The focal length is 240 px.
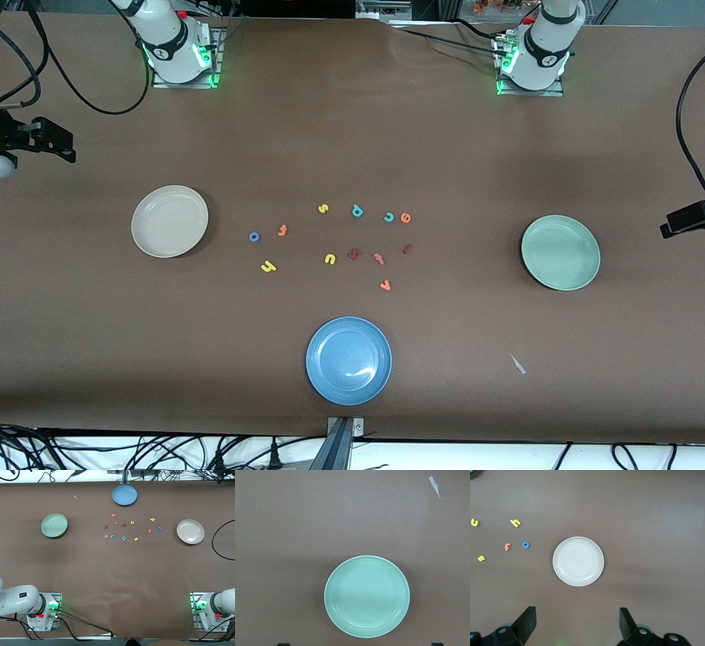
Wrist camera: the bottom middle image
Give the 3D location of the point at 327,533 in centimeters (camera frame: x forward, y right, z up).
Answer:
(55.4, -5.6, 5.7)

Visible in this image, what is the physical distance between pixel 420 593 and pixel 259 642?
1.339 feet

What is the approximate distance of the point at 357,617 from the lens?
569mm

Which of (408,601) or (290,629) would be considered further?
(290,629)

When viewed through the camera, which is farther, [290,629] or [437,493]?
[290,629]

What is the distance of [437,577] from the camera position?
554mm

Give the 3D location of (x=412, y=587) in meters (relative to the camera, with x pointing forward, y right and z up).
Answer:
(0.561, 0.144, -0.072)

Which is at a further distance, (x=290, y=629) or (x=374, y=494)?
(x=290, y=629)

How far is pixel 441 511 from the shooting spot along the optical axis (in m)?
0.535

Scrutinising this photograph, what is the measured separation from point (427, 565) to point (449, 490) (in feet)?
0.592

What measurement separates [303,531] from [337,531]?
0.078 metres

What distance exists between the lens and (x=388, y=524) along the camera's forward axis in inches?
21.44

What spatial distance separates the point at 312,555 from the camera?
56.2cm

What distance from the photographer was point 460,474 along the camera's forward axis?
52.2cm

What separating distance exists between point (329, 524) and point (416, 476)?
0.229 meters

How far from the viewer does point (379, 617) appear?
0.567m

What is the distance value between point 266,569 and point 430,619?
41.0 cm

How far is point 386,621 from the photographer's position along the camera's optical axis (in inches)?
22.18

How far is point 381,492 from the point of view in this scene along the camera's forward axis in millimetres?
537

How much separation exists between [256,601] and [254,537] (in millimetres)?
150

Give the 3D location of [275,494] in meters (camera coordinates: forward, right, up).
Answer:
(0.549, -0.171, 0.142)
